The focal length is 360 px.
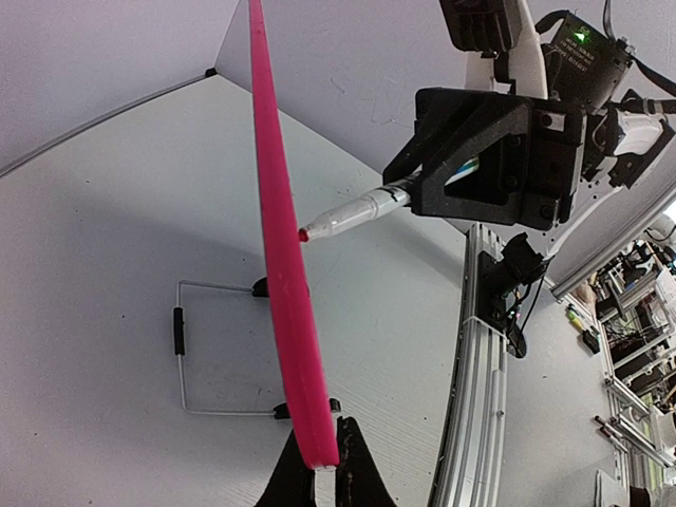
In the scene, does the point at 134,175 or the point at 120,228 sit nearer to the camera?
the point at 120,228

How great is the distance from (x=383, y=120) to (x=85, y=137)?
1.945ft

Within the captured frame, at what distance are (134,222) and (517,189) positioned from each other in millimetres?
435

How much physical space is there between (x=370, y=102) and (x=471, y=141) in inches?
25.84

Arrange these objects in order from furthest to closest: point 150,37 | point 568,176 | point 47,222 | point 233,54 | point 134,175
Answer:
point 233,54
point 150,37
point 134,175
point 47,222
point 568,176

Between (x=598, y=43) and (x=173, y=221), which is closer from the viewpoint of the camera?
(x=598, y=43)

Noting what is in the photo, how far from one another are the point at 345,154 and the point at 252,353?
0.518 metres

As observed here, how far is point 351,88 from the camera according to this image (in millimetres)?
733

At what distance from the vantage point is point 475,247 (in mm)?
755

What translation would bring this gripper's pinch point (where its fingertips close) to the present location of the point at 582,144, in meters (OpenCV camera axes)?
(0.130, -0.105, 0.055)

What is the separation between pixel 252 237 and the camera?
50.4 centimetres

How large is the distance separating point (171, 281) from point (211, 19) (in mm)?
605

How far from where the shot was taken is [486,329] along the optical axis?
23.58 inches

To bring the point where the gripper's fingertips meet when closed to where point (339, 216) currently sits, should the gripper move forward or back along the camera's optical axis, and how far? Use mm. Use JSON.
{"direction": "forward", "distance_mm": 22}

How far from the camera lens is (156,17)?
501 mm

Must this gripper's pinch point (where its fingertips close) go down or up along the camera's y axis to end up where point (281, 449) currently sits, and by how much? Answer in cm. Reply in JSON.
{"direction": "down", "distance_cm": 16.0}

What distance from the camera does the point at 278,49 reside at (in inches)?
29.00

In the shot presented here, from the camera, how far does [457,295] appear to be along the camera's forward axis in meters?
0.641

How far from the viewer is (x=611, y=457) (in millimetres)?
536

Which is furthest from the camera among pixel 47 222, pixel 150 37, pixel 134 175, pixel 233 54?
pixel 233 54

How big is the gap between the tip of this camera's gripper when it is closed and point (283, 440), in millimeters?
296

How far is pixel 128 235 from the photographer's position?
1.338ft

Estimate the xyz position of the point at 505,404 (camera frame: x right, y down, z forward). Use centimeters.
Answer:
(28.7, 25.6, 50.1)

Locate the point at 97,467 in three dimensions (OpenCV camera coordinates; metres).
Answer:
(-0.211, 0.201, 0.238)

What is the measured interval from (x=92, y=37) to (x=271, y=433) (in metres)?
0.598

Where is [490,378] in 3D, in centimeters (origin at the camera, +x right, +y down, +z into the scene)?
(26.6, 21.7, 52.6)
